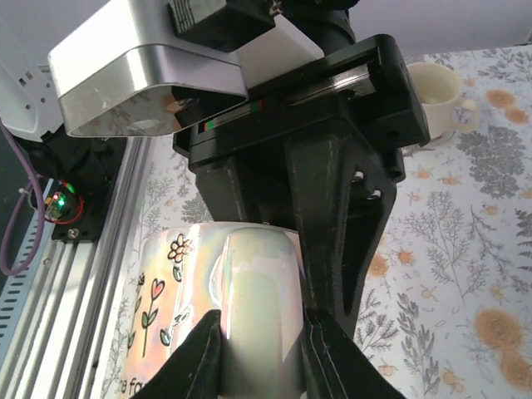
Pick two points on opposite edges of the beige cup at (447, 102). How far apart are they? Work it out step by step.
True size ≈ 10.2 cm
Edges: (434, 63), (458, 131)
Apparent size = √((458 - 434)² + (131 - 63)²) = 72 px
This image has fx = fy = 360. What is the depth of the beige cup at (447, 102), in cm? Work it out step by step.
Depth = focal length × true size / apparent size = 360 × 10.2 / 72 = 51.0 cm
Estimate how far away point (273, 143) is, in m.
0.133
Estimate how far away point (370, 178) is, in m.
0.139
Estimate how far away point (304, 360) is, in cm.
8.0
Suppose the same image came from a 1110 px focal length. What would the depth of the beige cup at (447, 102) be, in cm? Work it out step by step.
Depth = focal length × true size / apparent size = 1110 × 10.2 / 72 = 157.2 cm
